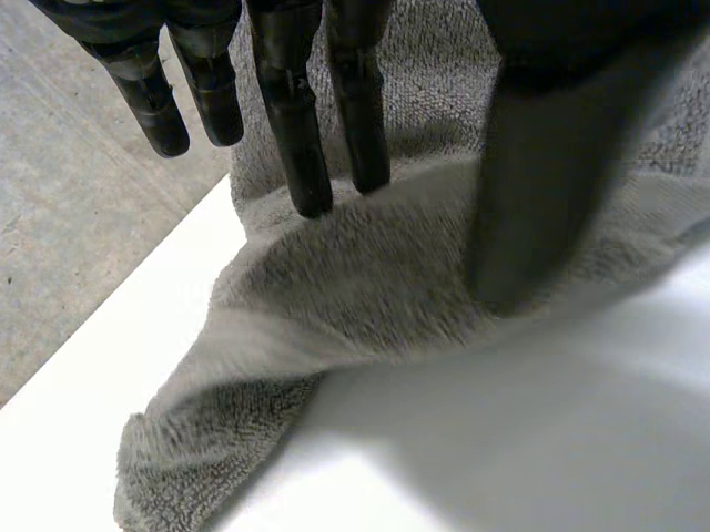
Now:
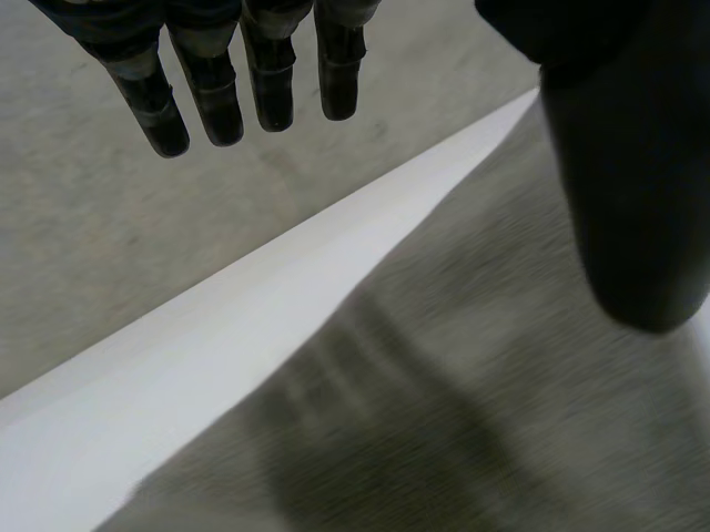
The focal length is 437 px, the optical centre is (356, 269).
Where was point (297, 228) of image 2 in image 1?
[192, 213]
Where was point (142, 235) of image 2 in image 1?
[19, 270]
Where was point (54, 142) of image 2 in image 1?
out of view
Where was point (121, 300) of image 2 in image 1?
[22, 346]
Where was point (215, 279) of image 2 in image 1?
[120, 292]
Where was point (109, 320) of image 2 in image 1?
[16, 371]
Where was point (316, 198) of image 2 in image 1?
[203, 177]
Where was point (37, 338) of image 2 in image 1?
out of view
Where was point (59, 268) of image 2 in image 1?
out of view
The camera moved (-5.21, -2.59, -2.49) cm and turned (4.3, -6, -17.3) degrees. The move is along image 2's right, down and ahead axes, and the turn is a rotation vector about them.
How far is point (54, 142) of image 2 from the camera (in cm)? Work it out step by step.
Same point in image 1: out of view, so can't triangulate
Estimated depth ≈ 55.1 cm
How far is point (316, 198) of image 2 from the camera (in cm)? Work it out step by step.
Same point in image 1: (203, 177)
Lens distortion: small
With the camera's turn undone = (203, 177) rotated by (-4.3, 6, 17.3) degrees = (282, 180)
Shift in x = 282 − 316 = -34 px
Pixels from centre = 282 − 356 = -74 px
Depth = (focal length × move right − pixels from centre × move ahead) / shift = (437 × (-5.21) − (-74) × (-2.49)) / (-34) = (-2276.77 − 184.26) / (-34) = -2461.03 / (-34) = 72.4 cm
